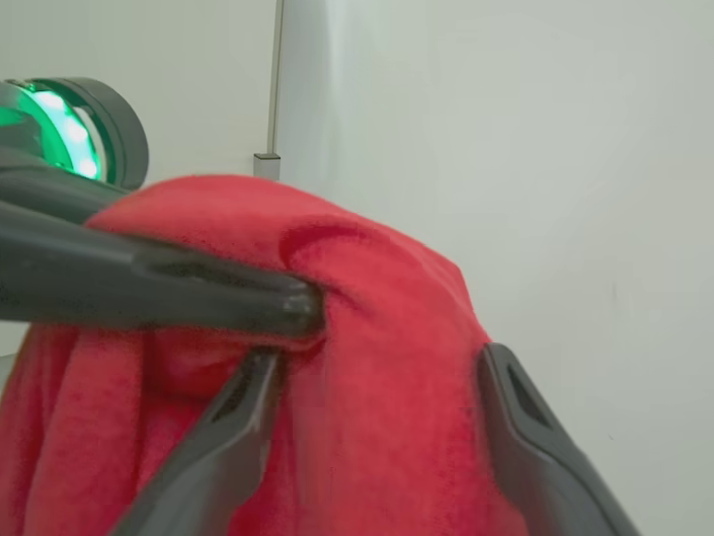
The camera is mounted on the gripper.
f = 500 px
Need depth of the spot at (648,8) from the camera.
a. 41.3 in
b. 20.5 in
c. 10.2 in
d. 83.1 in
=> b.
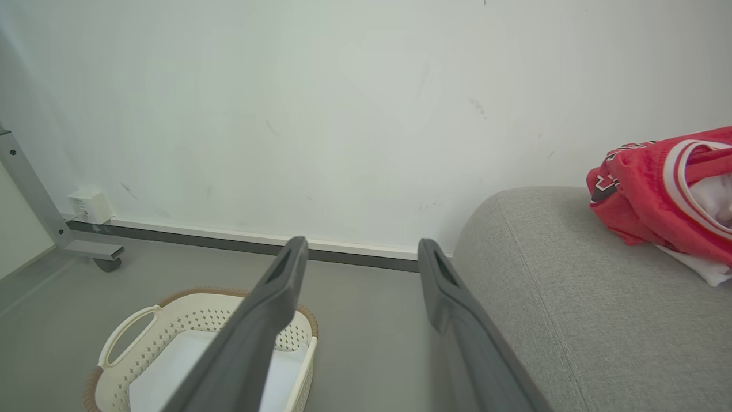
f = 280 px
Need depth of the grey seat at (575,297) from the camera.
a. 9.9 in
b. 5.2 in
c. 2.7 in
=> a.
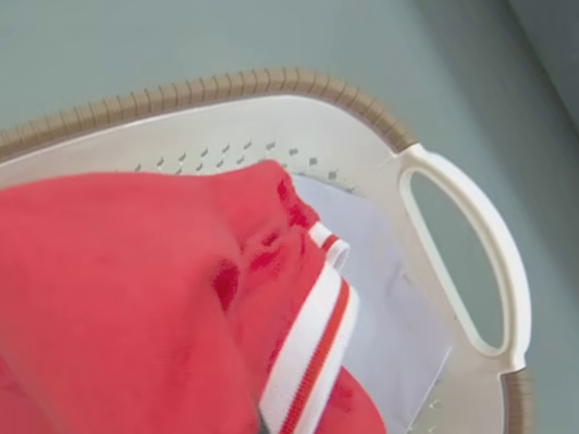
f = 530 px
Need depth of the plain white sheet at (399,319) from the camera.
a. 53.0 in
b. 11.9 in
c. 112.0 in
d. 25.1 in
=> b.
